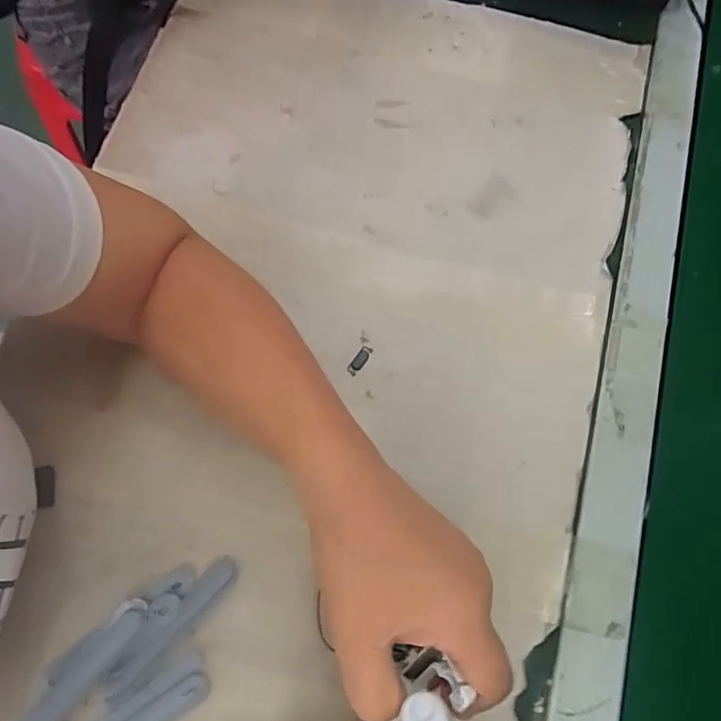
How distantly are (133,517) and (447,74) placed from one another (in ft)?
1.388

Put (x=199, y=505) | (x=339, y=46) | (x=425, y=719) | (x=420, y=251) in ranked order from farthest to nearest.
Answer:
(x=339, y=46) → (x=420, y=251) → (x=199, y=505) → (x=425, y=719)

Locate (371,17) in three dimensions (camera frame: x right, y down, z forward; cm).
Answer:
(1.0, -29.7, 46.8)

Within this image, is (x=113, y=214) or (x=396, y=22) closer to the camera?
(x=113, y=214)

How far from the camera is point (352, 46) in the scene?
45.5cm

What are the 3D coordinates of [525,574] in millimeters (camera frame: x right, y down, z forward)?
(104, 136, 342)

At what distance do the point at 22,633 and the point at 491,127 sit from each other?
0.483 m

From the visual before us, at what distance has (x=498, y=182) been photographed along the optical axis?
1.386 feet

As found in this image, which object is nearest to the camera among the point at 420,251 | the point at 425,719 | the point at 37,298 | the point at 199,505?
the point at 425,719

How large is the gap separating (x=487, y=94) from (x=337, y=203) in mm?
166

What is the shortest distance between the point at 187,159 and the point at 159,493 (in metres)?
0.250

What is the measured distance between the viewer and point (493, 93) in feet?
1.484

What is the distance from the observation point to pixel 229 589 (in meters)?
0.336

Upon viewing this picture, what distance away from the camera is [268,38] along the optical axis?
45.2 centimetres

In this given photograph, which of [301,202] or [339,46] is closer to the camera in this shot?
[301,202]

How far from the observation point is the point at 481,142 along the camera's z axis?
1.433ft

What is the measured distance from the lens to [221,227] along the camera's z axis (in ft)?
1.321

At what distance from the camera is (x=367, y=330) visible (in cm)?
38.6

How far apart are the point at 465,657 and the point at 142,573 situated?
0.697ft

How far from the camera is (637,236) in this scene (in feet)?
1.360

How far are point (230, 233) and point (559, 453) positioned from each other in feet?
0.926

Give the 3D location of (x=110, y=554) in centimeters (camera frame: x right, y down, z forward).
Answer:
(-15.5, 12.0, 33.3)
